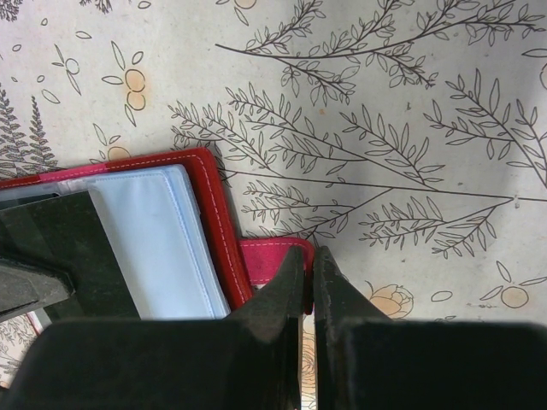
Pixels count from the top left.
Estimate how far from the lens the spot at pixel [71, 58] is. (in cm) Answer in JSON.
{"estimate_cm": 16.4}
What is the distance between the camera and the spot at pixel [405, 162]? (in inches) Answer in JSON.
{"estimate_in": 4.9}
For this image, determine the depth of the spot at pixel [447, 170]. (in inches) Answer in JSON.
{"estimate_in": 4.7}
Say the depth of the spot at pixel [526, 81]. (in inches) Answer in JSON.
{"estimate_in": 4.1}
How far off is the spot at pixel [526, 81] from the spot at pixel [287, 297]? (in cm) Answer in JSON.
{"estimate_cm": 9.5}
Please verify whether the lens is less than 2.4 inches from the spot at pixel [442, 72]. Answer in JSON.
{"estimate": false}
